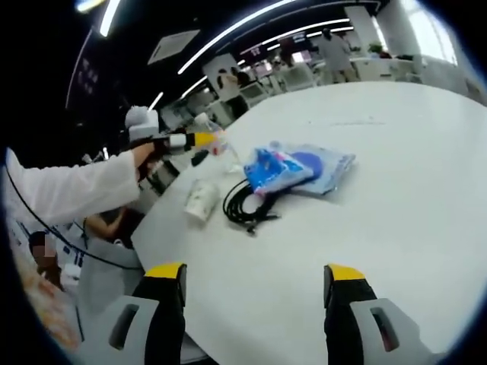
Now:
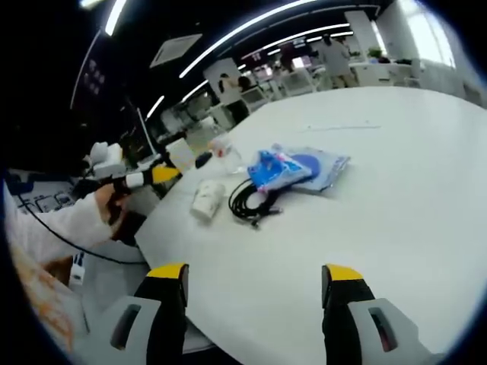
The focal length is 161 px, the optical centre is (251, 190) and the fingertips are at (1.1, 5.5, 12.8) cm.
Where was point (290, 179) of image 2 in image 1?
[289, 181]
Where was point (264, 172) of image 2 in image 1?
[261, 171]
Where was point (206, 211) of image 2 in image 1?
[199, 214]
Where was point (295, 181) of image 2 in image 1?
[295, 183]
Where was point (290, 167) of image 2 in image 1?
[289, 167]
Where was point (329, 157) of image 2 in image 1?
[332, 155]
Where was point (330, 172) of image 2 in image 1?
[334, 173]
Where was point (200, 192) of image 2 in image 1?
[194, 193]
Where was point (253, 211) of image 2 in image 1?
[250, 215]
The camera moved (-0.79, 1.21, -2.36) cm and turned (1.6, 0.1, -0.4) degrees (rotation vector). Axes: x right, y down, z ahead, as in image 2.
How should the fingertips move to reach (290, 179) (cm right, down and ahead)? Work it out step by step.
In image 1: (289, 181)
Lens distortion: small
With the camera's turn undone = (289, 181) rotated by (-1.6, -0.1, 0.4) degrees = (289, 186)
Disparity in y = 186 − 179 = 7 px, too small to triangulate
Estimated depth ≈ 28.1 cm
Right of the camera ≈ 6.9 cm
Down from the camera ≈ -1.8 cm
From the fingertips = (right, down, depth) − fingertips = (6.9, -1.8, 28.1) − (1.1, 5.5, 12.8) = (5.8, -7.3, 15.3) cm
If I closed now, would that point be between the fingertips? no
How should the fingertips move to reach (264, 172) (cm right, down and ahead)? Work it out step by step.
In image 1: (261, 171)
Lens distortion: small
With the camera's turn undone = (261, 171) rotated by (-1.6, -0.1, 0.4) degrees = (261, 176)
Disparity in y = 176 − 172 = 4 px, too small to triangulate
Estimated depth ≈ 35.2 cm
Right of the camera = (x − centre x) × depth / focal length = (264 − 251) × 35.2 / 161 = 2.8 cm
Down from the camera = (y − centre y) × depth / focal length = (172 − 190) × 35.2 / 161 = -3.9 cm
From the fingertips = (right, down, depth) − fingertips = (2.8, -3.9, 35.2) − (1.1, 5.5, 12.8) = (1.7, -9.4, 22.4) cm
If I closed now, would that point be between the fingertips? no
